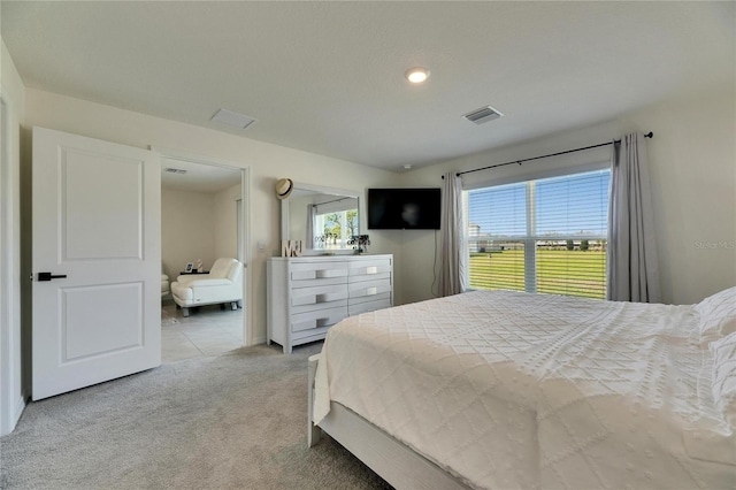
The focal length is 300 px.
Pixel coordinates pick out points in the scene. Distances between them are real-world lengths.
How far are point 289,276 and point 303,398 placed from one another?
1266 mm

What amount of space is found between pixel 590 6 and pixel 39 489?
3480mm

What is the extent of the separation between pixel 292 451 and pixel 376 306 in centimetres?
239

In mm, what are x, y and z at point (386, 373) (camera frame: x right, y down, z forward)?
(80, 540, 1279)

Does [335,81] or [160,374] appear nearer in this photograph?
[335,81]

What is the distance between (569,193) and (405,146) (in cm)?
189

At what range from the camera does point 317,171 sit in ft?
13.2

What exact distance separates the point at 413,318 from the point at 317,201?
2665 mm

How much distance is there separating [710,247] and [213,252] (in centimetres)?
789

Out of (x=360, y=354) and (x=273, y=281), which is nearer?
(x=360, y=354)

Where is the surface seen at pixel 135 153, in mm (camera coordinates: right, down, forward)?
(-1995, -783, 2602)

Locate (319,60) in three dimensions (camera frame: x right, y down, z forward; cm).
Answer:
(-32, -120, 197)

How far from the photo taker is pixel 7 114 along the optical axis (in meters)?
1.83

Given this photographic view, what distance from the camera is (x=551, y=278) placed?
11.3 feet

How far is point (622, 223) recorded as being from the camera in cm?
276

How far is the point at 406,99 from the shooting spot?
2.50 metres

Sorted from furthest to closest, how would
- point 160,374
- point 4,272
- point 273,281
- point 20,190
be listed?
point 273,281
point 160,374
point 20,190
point 4,272

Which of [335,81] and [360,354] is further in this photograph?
[335,81]

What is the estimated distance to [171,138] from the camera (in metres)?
2.89

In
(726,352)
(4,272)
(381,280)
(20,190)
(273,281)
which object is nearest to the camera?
(726,352)

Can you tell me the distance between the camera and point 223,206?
6.70m

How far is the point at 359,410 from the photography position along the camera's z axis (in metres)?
1.36

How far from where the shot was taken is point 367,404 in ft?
4.35
